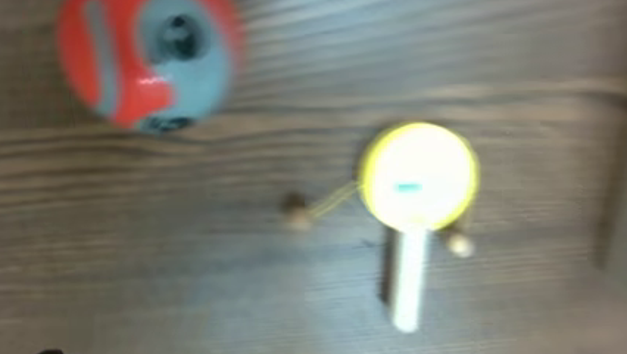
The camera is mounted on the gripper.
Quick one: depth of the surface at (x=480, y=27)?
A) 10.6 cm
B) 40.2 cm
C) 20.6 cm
C

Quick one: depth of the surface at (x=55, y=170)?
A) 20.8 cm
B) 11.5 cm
A

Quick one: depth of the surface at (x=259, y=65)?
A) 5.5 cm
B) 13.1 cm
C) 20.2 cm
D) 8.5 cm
C

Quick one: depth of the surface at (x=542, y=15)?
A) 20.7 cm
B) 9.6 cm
A

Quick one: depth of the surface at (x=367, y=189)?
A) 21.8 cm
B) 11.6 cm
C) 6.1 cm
A

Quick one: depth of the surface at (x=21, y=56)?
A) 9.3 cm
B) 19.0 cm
B

